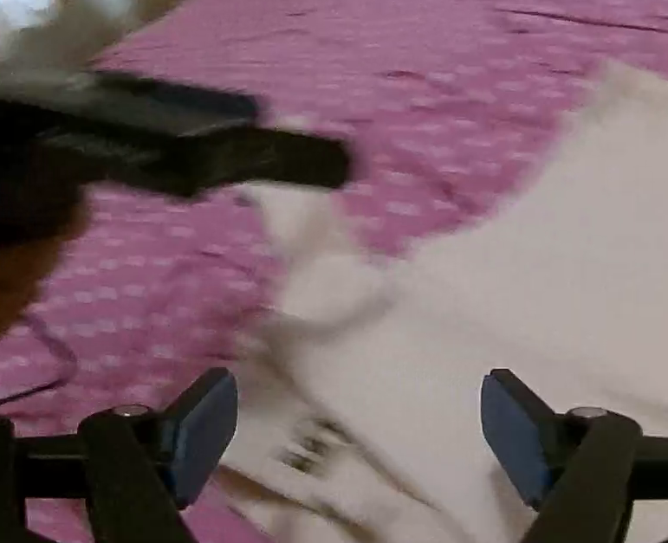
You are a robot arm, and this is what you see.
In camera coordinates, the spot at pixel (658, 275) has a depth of 27 centimetres.
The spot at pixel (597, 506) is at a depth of 7 centimetres.
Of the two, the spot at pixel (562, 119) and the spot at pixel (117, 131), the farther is the spot at pixel (562, 119).
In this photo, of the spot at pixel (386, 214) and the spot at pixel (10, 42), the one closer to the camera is the spot at pixel (386, 214).
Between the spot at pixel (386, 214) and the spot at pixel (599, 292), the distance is 16 centimetres.
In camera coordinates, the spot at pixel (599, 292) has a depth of 28 centimetres.
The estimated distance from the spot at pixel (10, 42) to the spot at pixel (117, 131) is 188 centimetres.
